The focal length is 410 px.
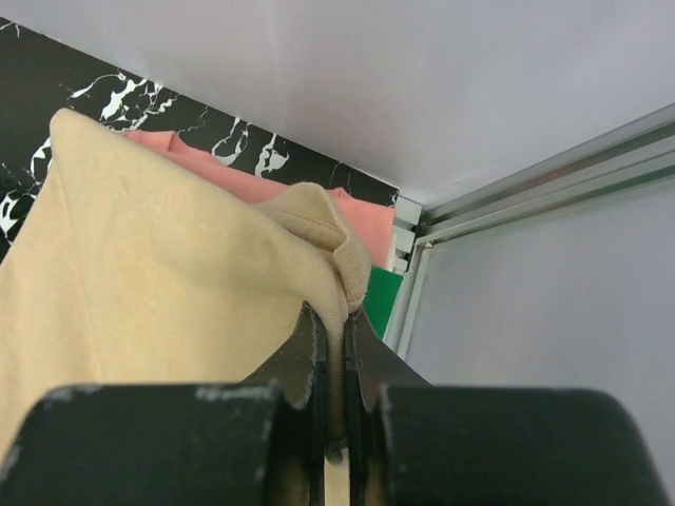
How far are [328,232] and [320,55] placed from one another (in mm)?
153

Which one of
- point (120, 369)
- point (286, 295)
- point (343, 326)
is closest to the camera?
point (343, 326)

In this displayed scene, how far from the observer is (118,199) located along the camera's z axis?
18.6cm

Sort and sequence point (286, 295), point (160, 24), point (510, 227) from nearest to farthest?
point (286, 295) < point (160, 24) < point (510, 227)

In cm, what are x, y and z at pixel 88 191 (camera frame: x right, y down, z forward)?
(-12.0, -3.1, 19.4)

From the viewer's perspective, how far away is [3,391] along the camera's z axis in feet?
0.653

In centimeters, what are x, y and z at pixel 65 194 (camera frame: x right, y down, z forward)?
(-13.6, -3.1, 20.1)

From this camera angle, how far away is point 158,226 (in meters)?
0.174

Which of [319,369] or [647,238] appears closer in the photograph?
[319,369]

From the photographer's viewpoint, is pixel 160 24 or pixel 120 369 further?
pixel 160 24

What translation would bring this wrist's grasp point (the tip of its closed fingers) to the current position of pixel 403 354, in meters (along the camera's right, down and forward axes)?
(0.063, 0.078, 0.264)

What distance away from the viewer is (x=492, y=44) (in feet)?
0.664

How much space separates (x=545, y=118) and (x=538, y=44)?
5.8 cm

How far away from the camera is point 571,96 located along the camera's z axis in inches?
8.65

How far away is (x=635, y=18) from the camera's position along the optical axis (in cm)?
17.0

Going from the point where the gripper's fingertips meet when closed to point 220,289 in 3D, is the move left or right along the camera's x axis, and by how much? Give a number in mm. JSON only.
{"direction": "left", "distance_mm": 46}

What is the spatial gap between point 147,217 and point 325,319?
0.340 feet

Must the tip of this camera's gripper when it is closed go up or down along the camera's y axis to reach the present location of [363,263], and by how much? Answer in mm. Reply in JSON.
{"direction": "up", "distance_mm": 18}

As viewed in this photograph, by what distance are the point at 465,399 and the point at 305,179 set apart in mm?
339

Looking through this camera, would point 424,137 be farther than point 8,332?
Yes

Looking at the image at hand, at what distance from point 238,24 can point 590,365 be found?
280 mm

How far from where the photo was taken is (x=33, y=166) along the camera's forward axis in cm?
29.4

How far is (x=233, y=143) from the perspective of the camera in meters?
0.344

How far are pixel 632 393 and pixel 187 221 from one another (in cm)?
22.7

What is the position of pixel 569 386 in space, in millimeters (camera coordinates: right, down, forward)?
(133, 75, 240)

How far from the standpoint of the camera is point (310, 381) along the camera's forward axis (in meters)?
0.079

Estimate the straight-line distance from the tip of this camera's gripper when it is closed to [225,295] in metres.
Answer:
0.046
